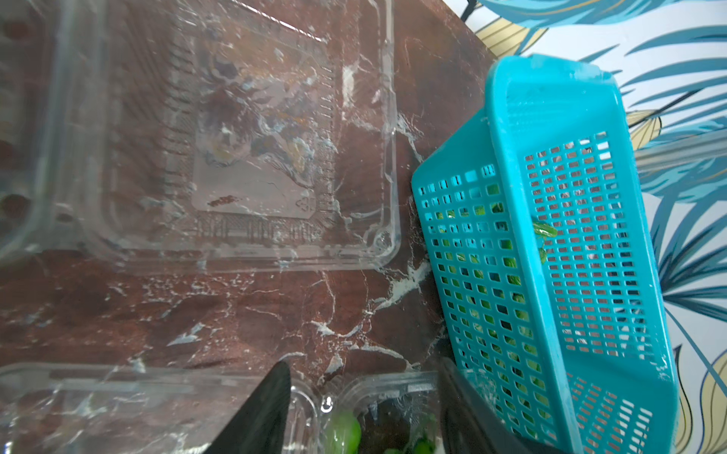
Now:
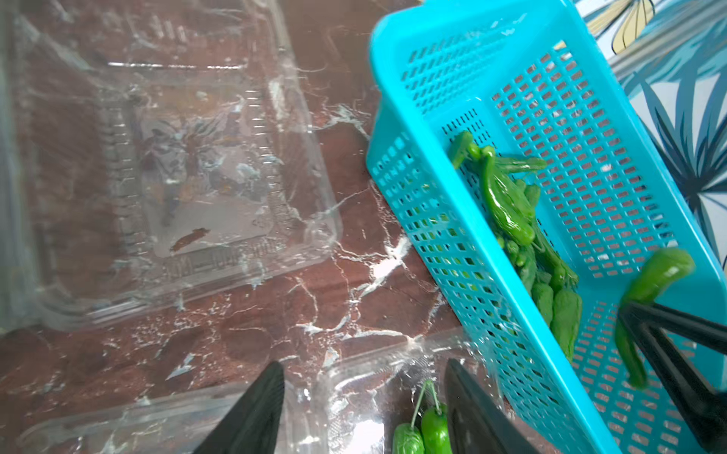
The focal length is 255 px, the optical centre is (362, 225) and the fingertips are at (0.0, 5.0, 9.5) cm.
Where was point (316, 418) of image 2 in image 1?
[308, 425]
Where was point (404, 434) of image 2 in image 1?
out of view
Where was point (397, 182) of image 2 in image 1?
[445, 210]
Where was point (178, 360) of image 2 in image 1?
[185, 327]
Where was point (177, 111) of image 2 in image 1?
[251, 60]
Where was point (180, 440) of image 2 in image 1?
[164, 417]
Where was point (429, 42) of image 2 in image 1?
[521, 93]
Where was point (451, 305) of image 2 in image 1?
[451, 341]
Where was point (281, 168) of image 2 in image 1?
[335, 157]
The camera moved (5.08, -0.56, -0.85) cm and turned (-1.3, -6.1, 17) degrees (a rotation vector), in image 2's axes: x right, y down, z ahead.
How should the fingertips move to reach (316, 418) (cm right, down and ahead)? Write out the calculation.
Same point in image 1: (308, 425)
Lens distortion: small
Without the rotation = (308, 425) rotated by (1.3, 6.1, -17) degrees = (394, 418)
Shift in x = 394 - 316 = 78 px
Pixels from centre = 394 - 362 = 32 px
Depth = (focal length × move right - pixels from centre × move ahead) / shift = (255 × 5.08 - 32 × (-0.85)) / 78 = (1295.4 - (-27.2)) / 78 = 1322.6 / 78 = 17.0 cm
Right of the camera ≈ -3.1 cm
Down from the camera ≈ 12.0 cm
From the fingertips = (right, down, depth) - fingertips = (-3.1, 12.0, 17.0) - (0.0, 5.0, 9.5) = (-3.1, 7.0, 7.5) cm
Is that point where the fingertips would close? no
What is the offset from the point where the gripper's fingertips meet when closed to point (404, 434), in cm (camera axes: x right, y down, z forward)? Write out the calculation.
Same point in image 1: out of view, so can't triangulate
Depth by eye ≈ 18.1 cm
Right of the camera ≈ 3.0 cm
Down from the camera ≈ 14.0 cm
From the fingertips = (right, down, depth) - fingertips = (3.0, 14.0, 18.1) - (0.0, 5.0, 9.5) = (3.0, 9.0, 8.6) cm
Is that point where the fingertips would close? no
